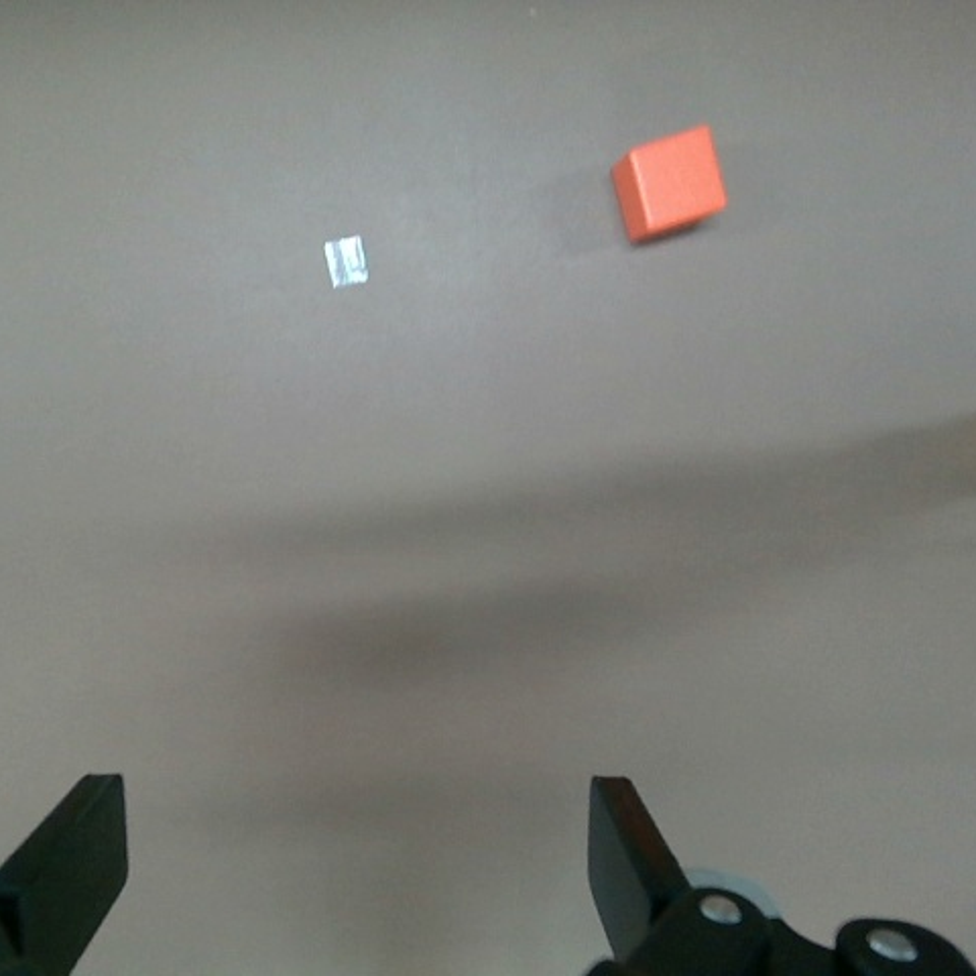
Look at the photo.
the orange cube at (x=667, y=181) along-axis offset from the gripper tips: 327 mm
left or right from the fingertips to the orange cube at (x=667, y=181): Right
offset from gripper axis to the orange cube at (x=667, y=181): 165 mm right, 223 mm up
